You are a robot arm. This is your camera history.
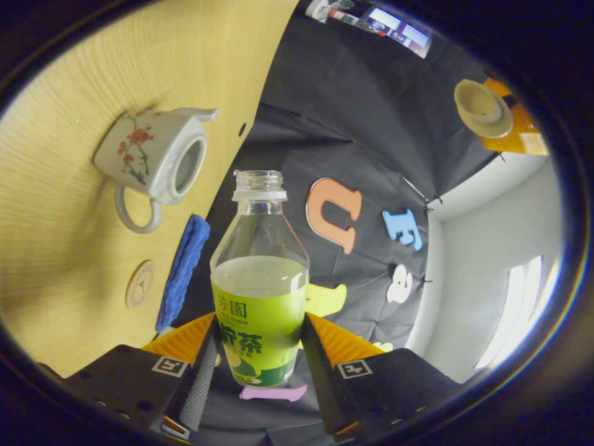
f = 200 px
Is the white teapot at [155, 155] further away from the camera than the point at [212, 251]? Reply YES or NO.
NO
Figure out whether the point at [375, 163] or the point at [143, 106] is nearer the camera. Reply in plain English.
Of the point at [143, 106] and the point at [375, 163], the lower depth value goes to the point at [143, 106].
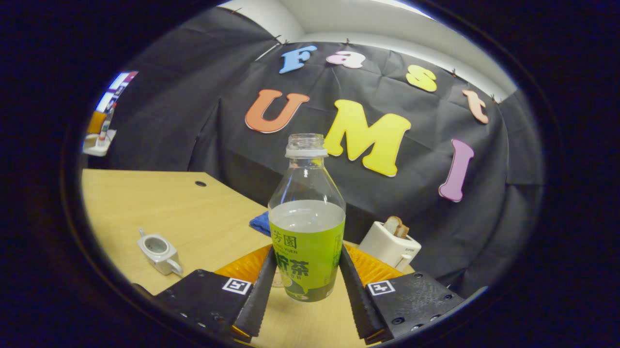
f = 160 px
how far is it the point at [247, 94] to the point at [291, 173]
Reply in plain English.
In the real scene, the point at [247, 94] and the point at [291, 173] are separated by 1055 mm, point to point.
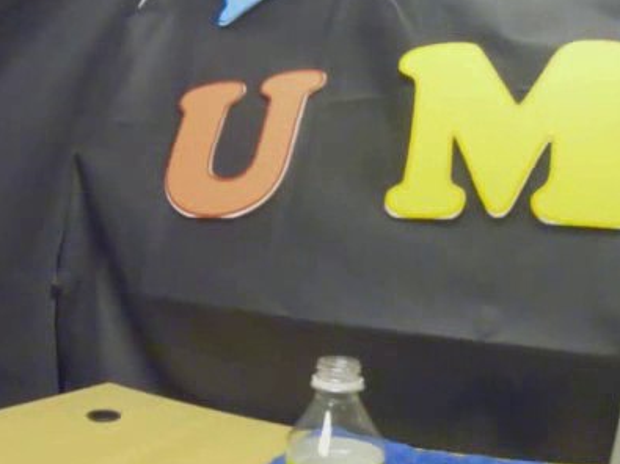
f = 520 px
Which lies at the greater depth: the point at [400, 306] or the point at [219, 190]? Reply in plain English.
In terms of distance to the camera, between the point at [400, 306] and the point at [219, 190] the larger belongs to the point at [219, 190].
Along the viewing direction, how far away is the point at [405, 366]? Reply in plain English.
The point at [405, 366] is at a depth of 658 mm.
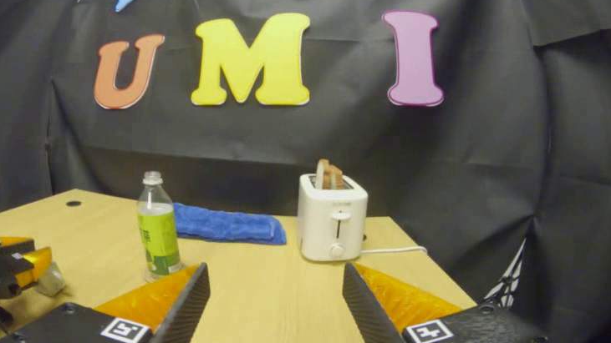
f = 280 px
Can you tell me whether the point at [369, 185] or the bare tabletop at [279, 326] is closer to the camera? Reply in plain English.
Comparing the point at [369, 185] and the bare tabletop at [279, 326], the smaller distance from the camera belongs to the bare tabletop at [279, 326].
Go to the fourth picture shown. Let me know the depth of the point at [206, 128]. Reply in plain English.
The distance between the lens and the point at [206, 128] is 746 mm.
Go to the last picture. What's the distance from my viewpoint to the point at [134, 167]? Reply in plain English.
The depth of the point at [134, 167] is 800 mm.
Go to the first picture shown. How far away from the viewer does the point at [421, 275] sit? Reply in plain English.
The camera sees the point at [421, 275] at a depth of 1189 mm.
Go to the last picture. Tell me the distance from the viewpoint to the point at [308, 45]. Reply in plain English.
From the look of it, the point at [308, 45] is 671 mm from the camera.
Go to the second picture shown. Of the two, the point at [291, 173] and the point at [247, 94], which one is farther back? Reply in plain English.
In terms of distance to the camera, between the point at [291, 173] and the point at [247, 94] the larger belongs to the point at [247, 94].
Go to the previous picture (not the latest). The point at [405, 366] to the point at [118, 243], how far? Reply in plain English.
Between the point at [405, 366] and the point at [118, 243], the distance is 715 mm.
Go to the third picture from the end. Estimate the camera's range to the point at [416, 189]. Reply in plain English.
Along the camera's viewing axis, the point at [416, 189] is 523 mm out.
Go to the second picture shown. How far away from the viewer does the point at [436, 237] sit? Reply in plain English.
From the lens, the point at [436, 237] is about 472 mm away.
